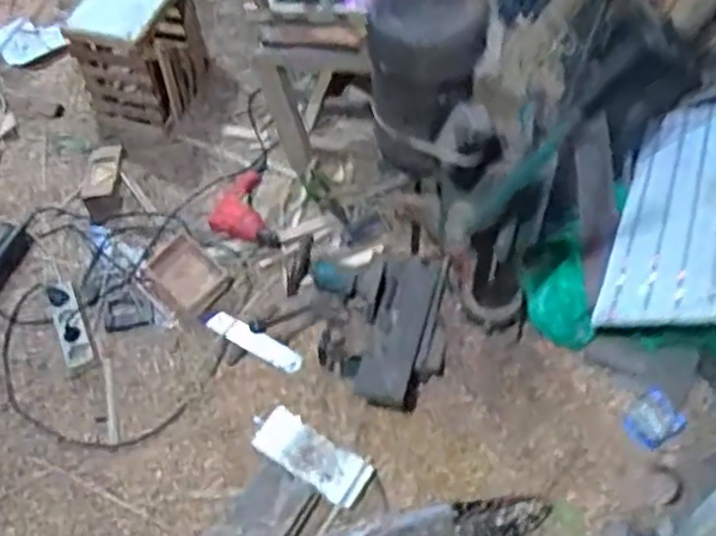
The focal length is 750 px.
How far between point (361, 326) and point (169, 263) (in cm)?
50.7

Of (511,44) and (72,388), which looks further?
(511,44)

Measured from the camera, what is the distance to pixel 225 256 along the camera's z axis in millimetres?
1601

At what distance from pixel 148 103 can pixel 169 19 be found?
0.249 meters

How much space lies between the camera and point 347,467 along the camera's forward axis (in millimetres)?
1270

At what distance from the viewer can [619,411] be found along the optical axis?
4.269ft

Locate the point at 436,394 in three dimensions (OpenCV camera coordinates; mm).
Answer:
(137, 221, 1298)

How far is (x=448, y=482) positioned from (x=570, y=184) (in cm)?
65.3

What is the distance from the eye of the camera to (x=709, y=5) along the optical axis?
1783mm

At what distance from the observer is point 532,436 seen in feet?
4.056

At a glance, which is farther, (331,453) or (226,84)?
(226,84)

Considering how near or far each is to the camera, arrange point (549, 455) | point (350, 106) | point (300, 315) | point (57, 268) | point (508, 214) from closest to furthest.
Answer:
point (508, 214), point (549, 455), point (300, 315), point (57, 268), point (350, 106)

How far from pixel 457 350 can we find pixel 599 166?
0.645 meters

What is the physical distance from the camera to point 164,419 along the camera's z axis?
1.413m

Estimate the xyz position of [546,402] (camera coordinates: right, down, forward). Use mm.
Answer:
(322, 231, 1277)

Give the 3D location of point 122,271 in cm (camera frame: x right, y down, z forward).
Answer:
(-50.7, 0.8, 159.1)

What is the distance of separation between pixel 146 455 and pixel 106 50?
882mm

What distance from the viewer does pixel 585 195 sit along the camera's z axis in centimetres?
164.3

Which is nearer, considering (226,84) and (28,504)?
(28,504)

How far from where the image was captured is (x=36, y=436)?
1.403m

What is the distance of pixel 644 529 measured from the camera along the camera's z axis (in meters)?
1.223

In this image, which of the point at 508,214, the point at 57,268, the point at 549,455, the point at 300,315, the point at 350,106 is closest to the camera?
the point at 508,214

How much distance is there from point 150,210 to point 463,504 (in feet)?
3.046
